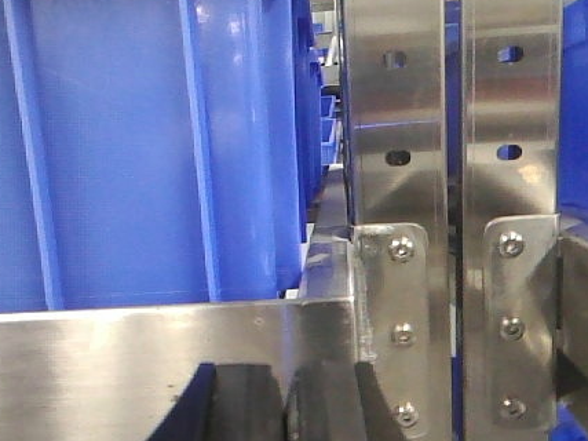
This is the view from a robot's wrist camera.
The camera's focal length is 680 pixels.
**distance from camera to point (445,325)? (Unit: metres)**
0.385 m.

**how far past point (88,48) is point (547,10), depth-wise
(Unit: metres)**
0.080 m.

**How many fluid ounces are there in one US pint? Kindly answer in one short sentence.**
One US pint contains 16 US fluid ounces.

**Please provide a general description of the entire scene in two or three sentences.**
The photo shows a close view of a metal shelving structure with slotted uprights and brackets fastened by bolts. A large blue plastic container stands behind a metal rail on the left, and further blue items are visible in the background and at the right edge. Dark gripper fingers are visible at the bottom of the frame.

**How far off is the blue bin @ (83,120) from whoever took this picture? (Unit: metres)**
0.265 m.

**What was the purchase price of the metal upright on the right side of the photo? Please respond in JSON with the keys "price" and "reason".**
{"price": null, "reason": "The purchase price cannot be determined from the photo."}

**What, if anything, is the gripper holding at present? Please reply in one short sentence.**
The gripper does not appear to be holding anything.

**What depth does the camera see point (98,277) at? (Unit: metres)**
0.275 m.

